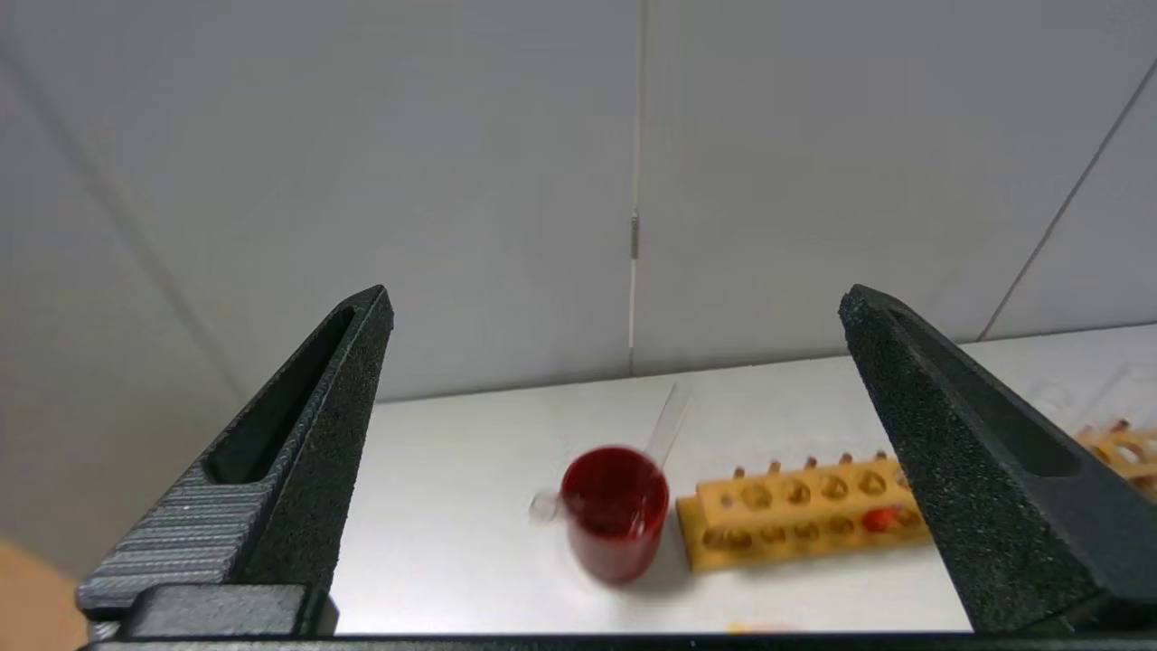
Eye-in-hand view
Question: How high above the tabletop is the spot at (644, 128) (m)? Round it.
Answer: Approximately 0.28 metres.

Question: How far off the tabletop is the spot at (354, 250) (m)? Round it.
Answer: Approximately 0.20 metres.

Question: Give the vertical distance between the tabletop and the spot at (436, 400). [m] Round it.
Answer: Approximately 0.00 metres.

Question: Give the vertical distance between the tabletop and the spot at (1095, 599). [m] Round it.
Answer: Approximately 0.43 metres.

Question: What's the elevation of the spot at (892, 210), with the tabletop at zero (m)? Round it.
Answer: Approximately 0.18 metres.

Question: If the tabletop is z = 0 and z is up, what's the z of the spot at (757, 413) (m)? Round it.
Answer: Approximately 0.00 metres.

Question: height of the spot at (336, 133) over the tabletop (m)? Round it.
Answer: Approximately 0.31 metres.

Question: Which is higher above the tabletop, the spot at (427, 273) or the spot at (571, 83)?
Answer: The spot at (571, 83).

